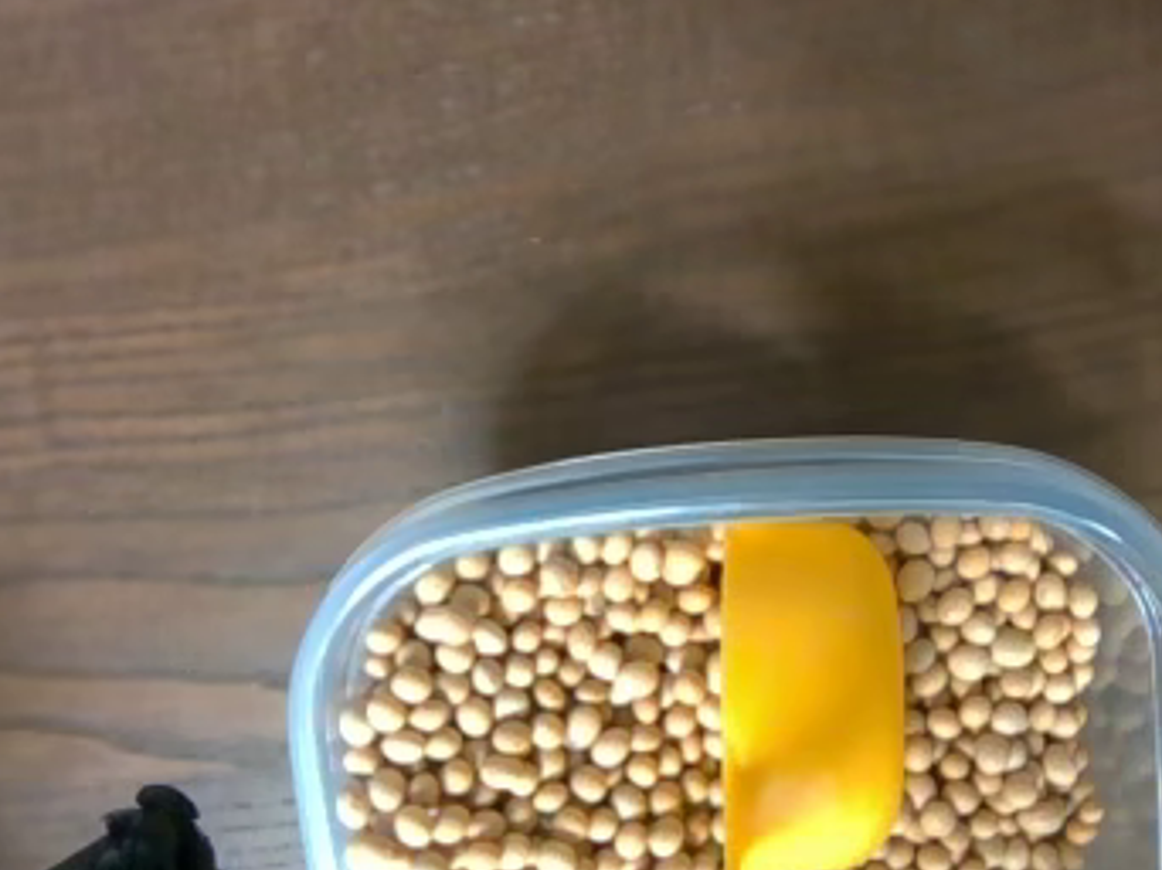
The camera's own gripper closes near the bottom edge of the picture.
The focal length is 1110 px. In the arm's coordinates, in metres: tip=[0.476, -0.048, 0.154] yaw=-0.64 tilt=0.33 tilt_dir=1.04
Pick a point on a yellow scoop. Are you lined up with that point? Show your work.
Yellow scoop: at (813, 603)
Where the gripper would land: (753, 603)
Offset right in the image ≈ 0.010 m
Offset up in the image ≈ 0.000 m
Image right, in the arm's axes = (cos(yaw), sin(yaw)) = (cos(-0.64), sin(-0.64)) = (0.802, -0.597)
Image up, in the arm's axes = (-sin(yaw), cos(yaw)) = (0.597, 0.802)
Move = offset right × image right + offset up × image up = 0.010 × (0.802, -0.597) + 0.000 × (0.597, 0.802) = (0.008, -0.006) m
New position = tip + move = (0.476, -0.048) + (0.008, -0.006) = (0.484, -0.054) m
Length of the move = √(0.008² + (-0.006)²) = 0.010 m
Lined up (within 0.02 m)? 0.010 < 0.02, so yes
